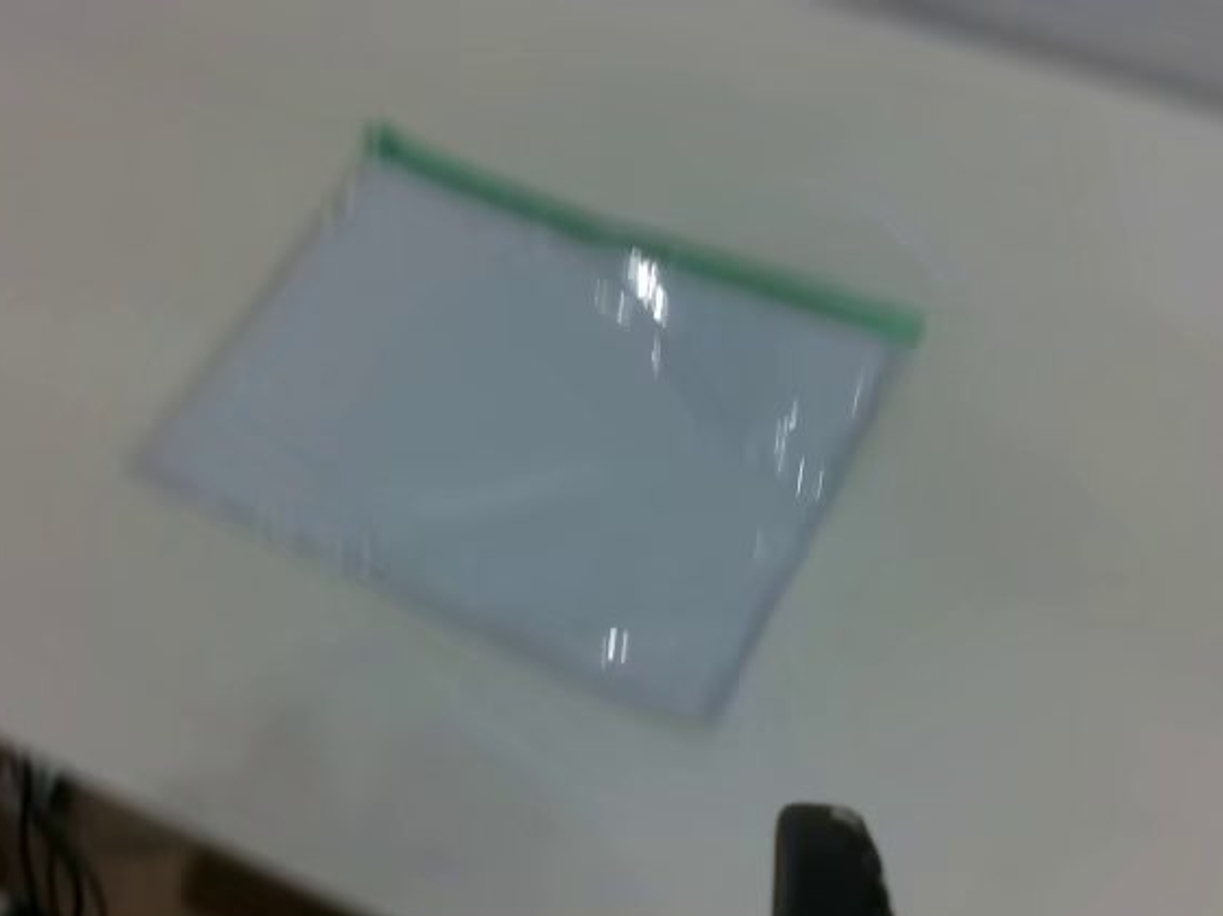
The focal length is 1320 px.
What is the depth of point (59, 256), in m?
0.712
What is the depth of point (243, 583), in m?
0.625
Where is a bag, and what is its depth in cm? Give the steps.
Pixel: (535, 417)
Endpoints: (275, 278), (814, 531)
Size in the image = sqrt((814 - 275)^2 + (531 - 278)^2) = 595 px
True size: about 31.0 cm
Depth = focal length * true size / size in the image = 1320 * 31.0 / 595 = 68.8 cm
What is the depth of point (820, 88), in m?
0.724
